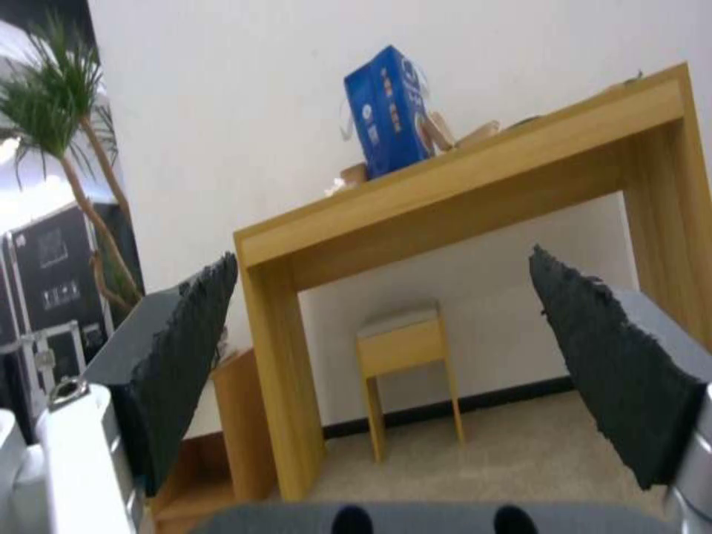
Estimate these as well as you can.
For this image, determine the depth of point (64, 313). [cm] Reply in plain English.
Answer:
Approximately 247 cm.
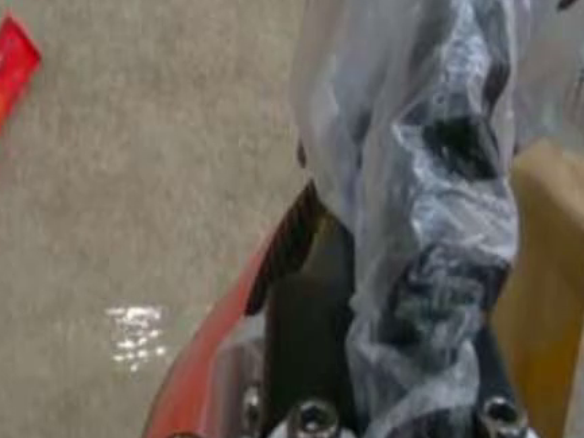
For this image, determine the depth of point (180, 216). [cm] Reply in plain English.
Answer:
Approximately 61 cm.
